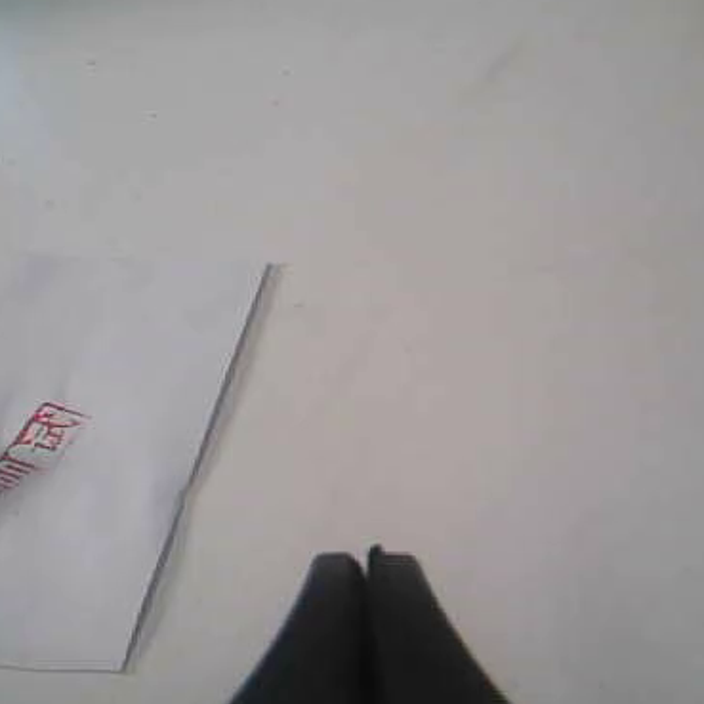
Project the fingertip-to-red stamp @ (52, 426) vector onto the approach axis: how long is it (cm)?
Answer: approximately 16.4 centimeters
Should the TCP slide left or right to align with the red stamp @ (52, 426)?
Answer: left
